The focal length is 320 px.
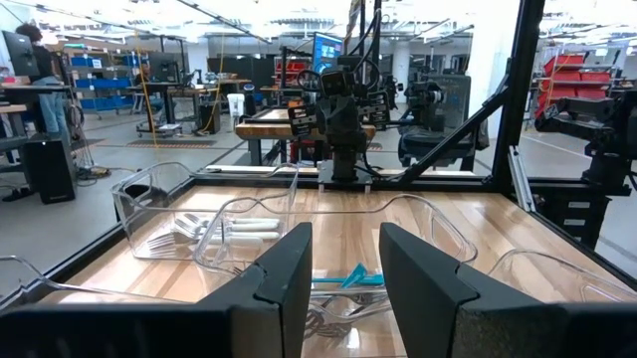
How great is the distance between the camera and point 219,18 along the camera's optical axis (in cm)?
485.5

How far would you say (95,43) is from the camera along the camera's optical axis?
16.300 feet

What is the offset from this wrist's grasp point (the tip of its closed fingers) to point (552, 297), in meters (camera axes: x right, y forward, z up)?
(0.274, 0.280, -0.123)

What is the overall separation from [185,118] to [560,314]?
6107mm

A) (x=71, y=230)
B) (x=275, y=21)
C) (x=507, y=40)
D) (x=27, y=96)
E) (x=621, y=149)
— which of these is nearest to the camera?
(x=621, y=149)

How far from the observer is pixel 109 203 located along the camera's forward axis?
9.515 feet

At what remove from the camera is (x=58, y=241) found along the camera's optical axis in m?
2.251

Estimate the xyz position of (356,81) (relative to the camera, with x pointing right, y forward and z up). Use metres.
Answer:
(0.072, 0.643, 0.201)

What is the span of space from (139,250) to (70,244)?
2.299m

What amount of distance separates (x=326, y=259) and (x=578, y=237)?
0.663 metres

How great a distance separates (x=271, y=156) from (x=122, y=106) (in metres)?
4.510

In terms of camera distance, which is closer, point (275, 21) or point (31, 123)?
point (31, 123)

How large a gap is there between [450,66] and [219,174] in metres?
4.841

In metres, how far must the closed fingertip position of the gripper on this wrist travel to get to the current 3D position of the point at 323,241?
0.425

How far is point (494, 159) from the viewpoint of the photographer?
744 mm

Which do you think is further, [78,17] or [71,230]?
[78,17]

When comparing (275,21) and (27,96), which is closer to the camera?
(27,96)

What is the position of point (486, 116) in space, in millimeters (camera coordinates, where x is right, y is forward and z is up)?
(366, 707, 143)

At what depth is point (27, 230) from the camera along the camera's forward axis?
241.4cm

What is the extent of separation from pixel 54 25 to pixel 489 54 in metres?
6.292

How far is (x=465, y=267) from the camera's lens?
7.3 centimetres

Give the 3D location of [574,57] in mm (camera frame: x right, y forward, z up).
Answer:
(3892, 4877, 1904)

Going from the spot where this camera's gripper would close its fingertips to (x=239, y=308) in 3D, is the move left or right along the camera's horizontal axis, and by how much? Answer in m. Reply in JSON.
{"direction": "left", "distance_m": 0.019}

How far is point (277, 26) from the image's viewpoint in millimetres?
4961

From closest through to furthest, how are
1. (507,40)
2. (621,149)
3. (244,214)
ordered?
(244,214), (621,149), (507,40)

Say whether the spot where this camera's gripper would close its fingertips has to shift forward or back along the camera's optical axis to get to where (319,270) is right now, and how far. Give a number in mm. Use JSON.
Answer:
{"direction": "forward", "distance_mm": 335}

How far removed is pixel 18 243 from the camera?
87.95 inches
